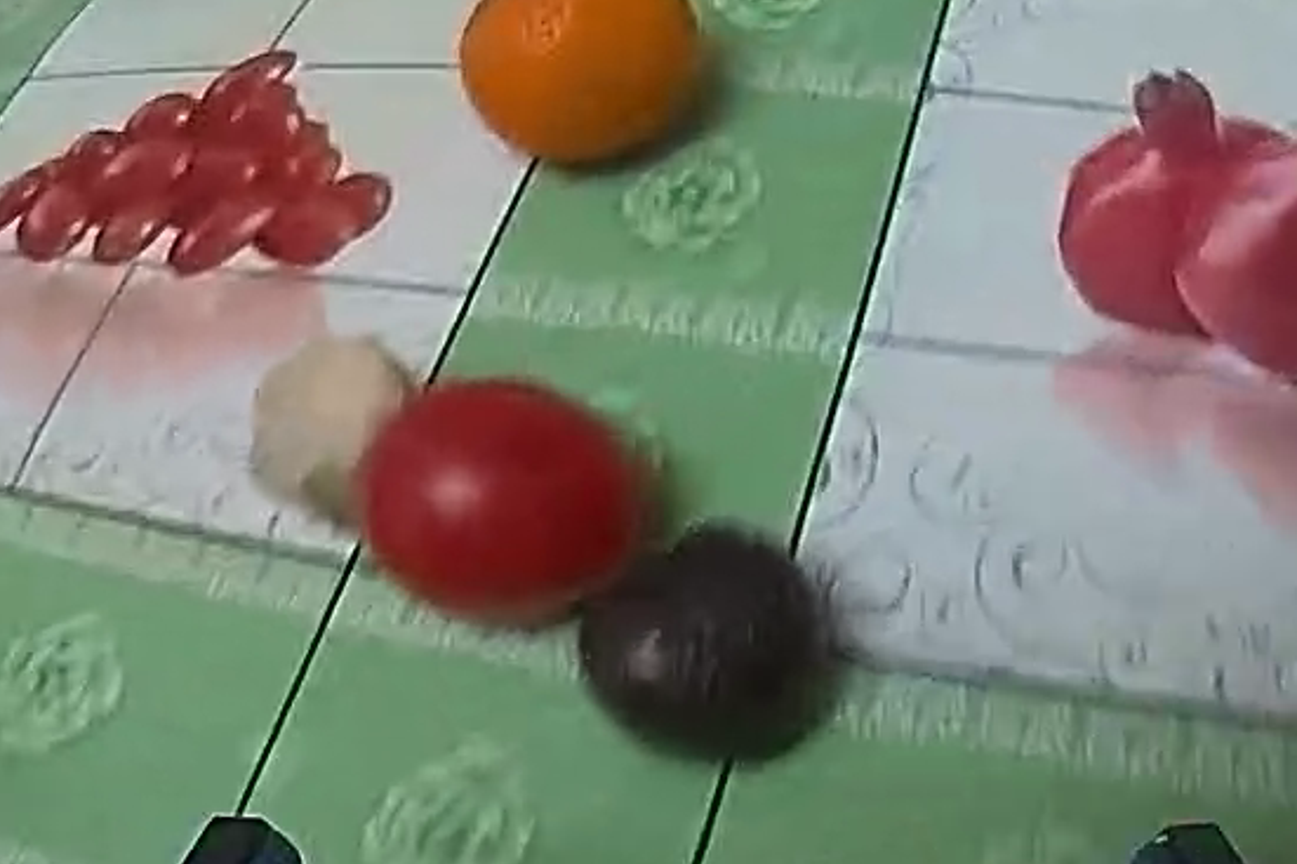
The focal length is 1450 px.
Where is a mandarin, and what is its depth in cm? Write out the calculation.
Pixel: (587, 43)
Opposite edges: (477, 109), (687, 4)
Apparent size = √((687 − 477)² + (109 − 4)²) = 235 px
Real size ≈ 3.5 cm
Distance = focal length × real size ÷ apparent size = 1450 × 3.5 ÷ 235 = 21.6 cm
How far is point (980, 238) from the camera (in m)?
0.198
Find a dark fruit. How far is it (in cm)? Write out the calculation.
Pixel: (704, 650)
Opposite edges: (611, 713), (817, 595)
Apparent size = √((817 − 611)² + (713 − 595)²) = 237 px
Real size ≈ 2.6 cm
Distance = focal length × real size ÷ apparent size = 1450 × 2.6 ÷ 237 = 15.9 cm
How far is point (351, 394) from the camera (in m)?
0.182
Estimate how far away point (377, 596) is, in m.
0.185
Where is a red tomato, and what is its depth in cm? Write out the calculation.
Pixel: (495, 490)
Opposite edges: (361, 501), (643, 501)
Apparent size = 643 − 361 = 282 px
Real size ≈ 3.3 cm
Distance = focal length × real size ÷ apparent size = 1450 × 3.3 ÷ 282 = 17.0 cm
